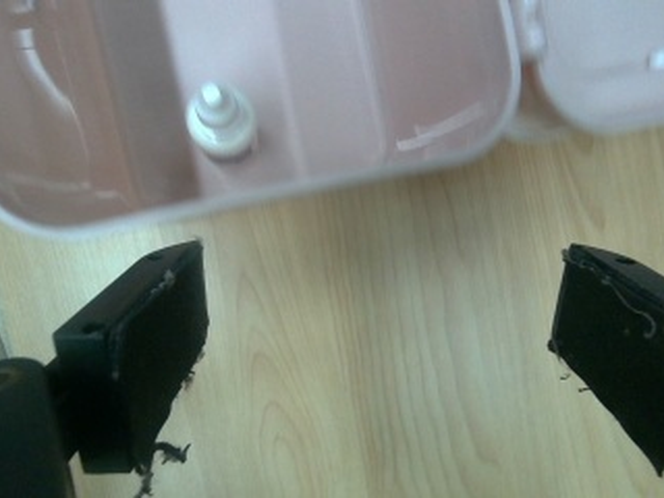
Tell me the distance from the camera to the bottle @ (220,119).
[1] 112mm [2] 202mm
2
The spot at (542,223) and the spot at (125,384): which of them is farther from the lens?
[1] the spot at (542,223) [2] the spot at (125,384)
1
Estimate the camera's range to the spot at (426,345).
[1] 568mm [2] 2493mm [3] 1190mm [4] 271mm
4
How much extra depth does the spot at (571,436) have over the spot at (100,204)?
[1] 52mm [2] 86mm
1
Give an estimate of the distance between the spot at (465,301) and the bottle @ (220,119).
[1] 356mm [2] 174mm
2
